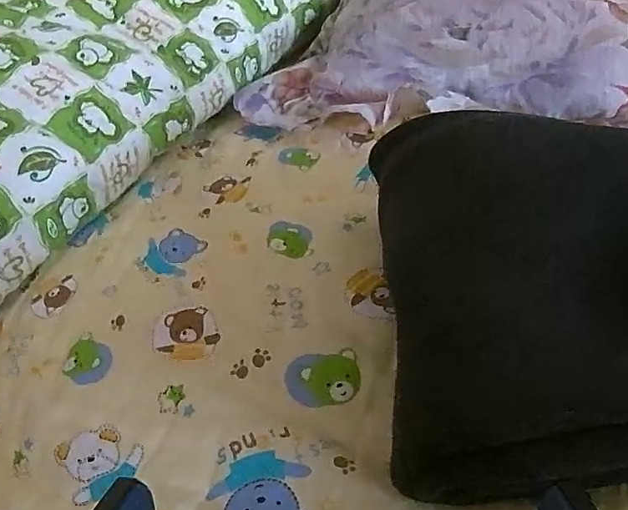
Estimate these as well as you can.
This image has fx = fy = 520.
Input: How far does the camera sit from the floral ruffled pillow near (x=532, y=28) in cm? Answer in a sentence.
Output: The distance between the lens and the floral ruffled pillow near (x=532, y=28) is 31.5 cm.
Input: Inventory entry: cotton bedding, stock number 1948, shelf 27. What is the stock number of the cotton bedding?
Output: The stock number of the cotton bedding is 1948.
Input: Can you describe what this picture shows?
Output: A dark folded cloth lies on a yellow sheet printed with cartoon bears, with a green and white checked item and a pale purple floral one behind it.
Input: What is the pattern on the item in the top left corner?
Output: Green and white checks with small cartoon pictures
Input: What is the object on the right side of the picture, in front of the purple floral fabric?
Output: It is a dark, folded piece of cloth.
